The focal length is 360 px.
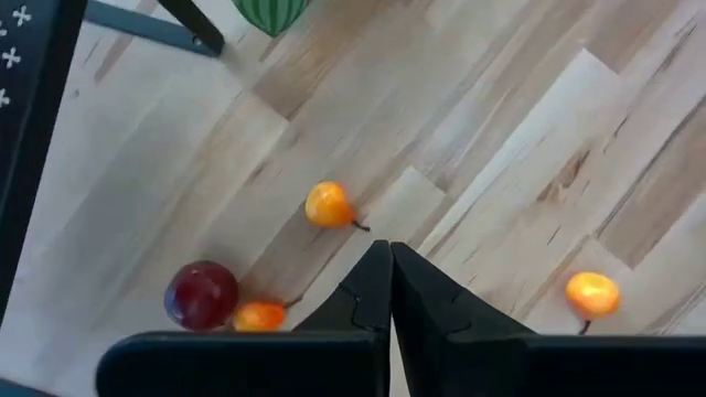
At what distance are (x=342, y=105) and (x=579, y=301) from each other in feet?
0.706

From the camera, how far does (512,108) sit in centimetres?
25.9

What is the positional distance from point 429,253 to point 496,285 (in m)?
0.055

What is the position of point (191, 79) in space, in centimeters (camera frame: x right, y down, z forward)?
(-12.4, -9.2, 26.8)

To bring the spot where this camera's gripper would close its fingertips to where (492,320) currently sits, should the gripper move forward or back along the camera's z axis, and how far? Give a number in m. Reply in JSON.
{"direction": "back", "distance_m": 0.048}

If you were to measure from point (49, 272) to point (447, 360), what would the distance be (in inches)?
13.34

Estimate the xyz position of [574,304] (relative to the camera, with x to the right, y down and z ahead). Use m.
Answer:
(0.153, 0.072, 0.248)

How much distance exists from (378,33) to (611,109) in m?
0.178

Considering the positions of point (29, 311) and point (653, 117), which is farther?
point (29, 311)

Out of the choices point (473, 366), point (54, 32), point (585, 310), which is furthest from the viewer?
point (585, 310)

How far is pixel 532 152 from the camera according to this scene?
0.851ft

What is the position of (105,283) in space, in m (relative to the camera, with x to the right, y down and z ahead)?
(-0.195, 0.064, 0.276)

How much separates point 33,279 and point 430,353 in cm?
34.3

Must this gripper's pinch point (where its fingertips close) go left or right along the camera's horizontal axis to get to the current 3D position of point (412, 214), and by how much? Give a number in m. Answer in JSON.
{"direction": "right", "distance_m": 0.032}

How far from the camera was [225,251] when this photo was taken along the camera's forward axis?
0.271m

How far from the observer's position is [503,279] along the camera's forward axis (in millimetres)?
263

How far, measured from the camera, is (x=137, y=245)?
27.4cm

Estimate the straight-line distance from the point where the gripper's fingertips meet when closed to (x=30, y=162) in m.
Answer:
0.146

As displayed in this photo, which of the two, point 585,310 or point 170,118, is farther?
point 170,118

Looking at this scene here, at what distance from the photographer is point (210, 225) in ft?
0.890

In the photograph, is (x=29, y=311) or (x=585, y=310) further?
(x=29, y=311)

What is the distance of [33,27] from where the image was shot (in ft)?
0.433

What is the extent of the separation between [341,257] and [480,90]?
15.9cm

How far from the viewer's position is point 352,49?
0.861ft

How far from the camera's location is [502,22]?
257 mm

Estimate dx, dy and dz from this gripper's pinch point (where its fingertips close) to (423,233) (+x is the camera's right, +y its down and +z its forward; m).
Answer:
(0.040, 0.004, 0.155)

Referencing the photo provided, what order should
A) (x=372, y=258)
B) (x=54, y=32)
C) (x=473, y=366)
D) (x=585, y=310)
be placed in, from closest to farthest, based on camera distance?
(x=473, y=366) < (x=372, y=258) < (x=54, y=32) < (x=585, y=310)
